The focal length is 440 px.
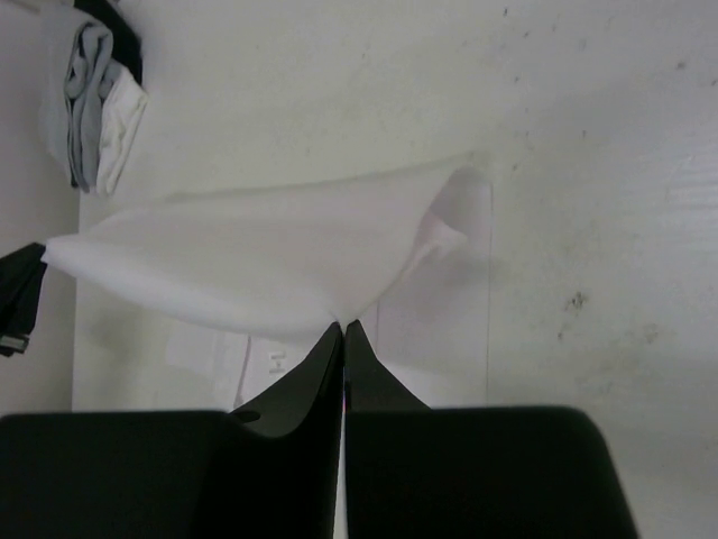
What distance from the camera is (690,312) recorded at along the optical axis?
178mm

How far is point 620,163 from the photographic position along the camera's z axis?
19.7cm

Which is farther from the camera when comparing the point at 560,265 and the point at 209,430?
the point at 560,265

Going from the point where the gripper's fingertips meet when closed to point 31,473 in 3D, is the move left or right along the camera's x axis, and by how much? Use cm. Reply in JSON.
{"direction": "left", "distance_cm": 1.9}

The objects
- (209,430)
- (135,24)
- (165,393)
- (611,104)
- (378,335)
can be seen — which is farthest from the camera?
(135,24)

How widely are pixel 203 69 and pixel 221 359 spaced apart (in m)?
0.29

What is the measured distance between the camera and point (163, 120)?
50.4 centimetres

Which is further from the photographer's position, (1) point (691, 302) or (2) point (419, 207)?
(2) point (419, 207)

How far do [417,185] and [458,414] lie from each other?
241 millimetres

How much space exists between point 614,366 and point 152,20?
24.33 inches

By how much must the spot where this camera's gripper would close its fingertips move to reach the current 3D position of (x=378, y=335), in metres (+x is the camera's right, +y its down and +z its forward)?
(0.016, 0.020, 0.134)

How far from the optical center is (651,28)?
0.19 meters

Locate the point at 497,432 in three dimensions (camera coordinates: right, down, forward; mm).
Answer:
(10, 12, 33)

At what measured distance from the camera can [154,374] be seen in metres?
0.49

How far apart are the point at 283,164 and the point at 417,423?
34.3cm

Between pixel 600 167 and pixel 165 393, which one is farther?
pixel 165 393

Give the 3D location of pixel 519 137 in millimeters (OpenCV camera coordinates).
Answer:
(83, -70, 228)

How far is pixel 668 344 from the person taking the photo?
0.18 metres

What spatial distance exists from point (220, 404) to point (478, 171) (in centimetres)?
30.3

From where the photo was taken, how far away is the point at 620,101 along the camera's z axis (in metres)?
0.20

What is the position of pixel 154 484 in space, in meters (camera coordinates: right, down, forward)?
(-0.015, 0.015, 0.031)

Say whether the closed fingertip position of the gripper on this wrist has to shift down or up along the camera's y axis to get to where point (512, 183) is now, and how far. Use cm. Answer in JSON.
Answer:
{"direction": "up", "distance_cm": 6.6}

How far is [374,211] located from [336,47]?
136mm

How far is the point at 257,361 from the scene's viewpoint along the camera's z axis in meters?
0.36

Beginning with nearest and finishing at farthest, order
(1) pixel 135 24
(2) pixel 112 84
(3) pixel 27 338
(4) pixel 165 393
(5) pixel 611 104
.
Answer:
(5) pixel 611 104
(3) pixel 27 338
(4) pixel 165 393
(2) pixel 112 84
(1) pixel 135 24

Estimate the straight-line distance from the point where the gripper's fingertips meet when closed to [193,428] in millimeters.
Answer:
116

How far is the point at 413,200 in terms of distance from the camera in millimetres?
262
